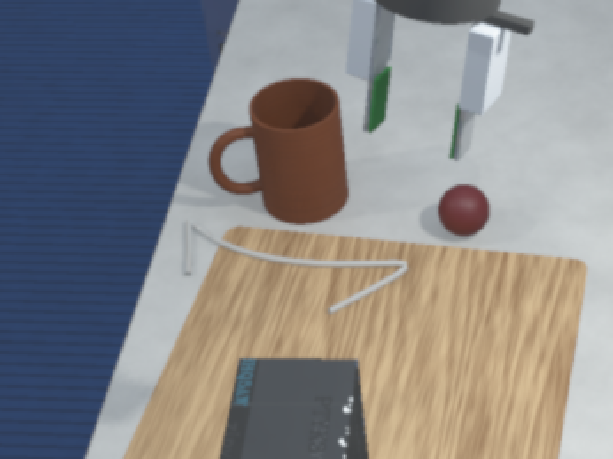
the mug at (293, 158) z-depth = 106.6 cm
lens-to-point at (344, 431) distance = 67.1 cm
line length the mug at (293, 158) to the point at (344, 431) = 42.3 cm
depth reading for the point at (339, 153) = 108.7 cm
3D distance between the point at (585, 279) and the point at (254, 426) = 42.4 cm
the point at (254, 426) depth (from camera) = 67.9 cm
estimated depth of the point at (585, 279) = 103.2 cm
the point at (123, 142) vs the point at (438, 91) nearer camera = the point at (438, 91)
